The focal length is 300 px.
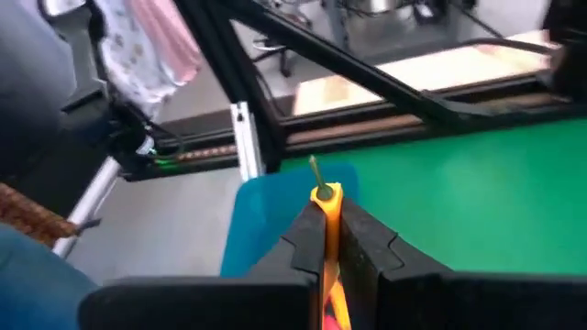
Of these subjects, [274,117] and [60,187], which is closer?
[274,117]

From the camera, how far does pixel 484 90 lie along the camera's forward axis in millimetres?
363

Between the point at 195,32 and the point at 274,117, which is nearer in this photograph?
the point at 195,32

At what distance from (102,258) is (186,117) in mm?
1127

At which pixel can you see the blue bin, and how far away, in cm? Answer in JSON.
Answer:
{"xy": [266, 220], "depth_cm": 33.7}

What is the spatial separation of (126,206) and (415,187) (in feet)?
5.95

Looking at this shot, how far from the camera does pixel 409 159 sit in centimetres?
35.5

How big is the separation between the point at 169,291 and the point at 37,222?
79.87 inches

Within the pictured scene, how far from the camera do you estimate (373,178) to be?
13.88 inches

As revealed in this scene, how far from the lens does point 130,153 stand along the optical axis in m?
0.46

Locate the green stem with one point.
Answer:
(315, 172)

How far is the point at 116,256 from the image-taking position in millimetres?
1491

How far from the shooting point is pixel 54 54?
1.79m

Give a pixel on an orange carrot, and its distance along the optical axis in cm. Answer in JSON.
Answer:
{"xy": [326, 215], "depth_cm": 9.2}

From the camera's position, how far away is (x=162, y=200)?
65.83 inches

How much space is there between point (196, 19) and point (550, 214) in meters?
0.37

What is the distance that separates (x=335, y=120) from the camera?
1.374 feet

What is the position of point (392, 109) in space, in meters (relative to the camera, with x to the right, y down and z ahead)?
(0.131, -0.072, 0.391)

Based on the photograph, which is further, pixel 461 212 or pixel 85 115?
pixel 85 115

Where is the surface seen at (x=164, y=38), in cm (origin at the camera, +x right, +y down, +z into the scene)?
(-106.2, -104.4, 246.0)
